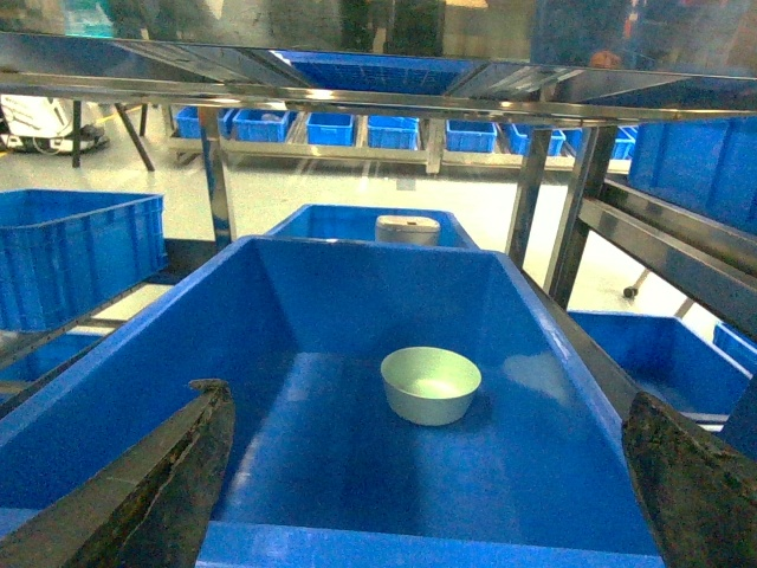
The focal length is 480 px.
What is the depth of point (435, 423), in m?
0.530
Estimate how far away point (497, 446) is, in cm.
51.0
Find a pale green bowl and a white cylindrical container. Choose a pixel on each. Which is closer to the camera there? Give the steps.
Pale green bowl: pixel (431, 385), depth ≈ 61.0 cm
White cylindrical container: pixel (407, 230), depth ≈ 93.4 cm
Depths: 61.0 < 93.4
Answer: pale green bowl
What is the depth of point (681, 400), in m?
1.212
